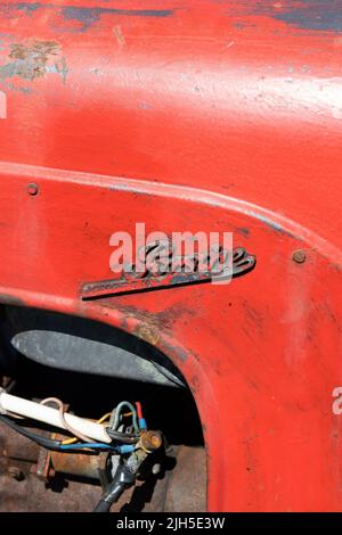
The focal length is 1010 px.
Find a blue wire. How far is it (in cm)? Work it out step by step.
Pixel: (88, 445)
Edges: (59, 446), (116, 447)
Apparent size = sqrt((116 - 59)**2 + (447 - 446)**2) = 57 px
Physical size ~ 6.0 cm
Distance = focal length * physical size / apparent size = 1010 * 6.0 / 57 = 106.3 cm
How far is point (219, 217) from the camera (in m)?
0.925
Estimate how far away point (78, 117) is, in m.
0.951
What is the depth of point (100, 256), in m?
0.959
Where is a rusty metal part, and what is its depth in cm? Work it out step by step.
Pixel: (171, 277)
Edges: (80, 293), (253, 258)
Apparent size = sqrt((253 - 80)**2 + (293 - 258)**2) = 177 px
Physical size ~ 16.5 cm
Distance = focal length * physical size / apparent size = 1010 * 16.5 / 177 = 94.2 cm
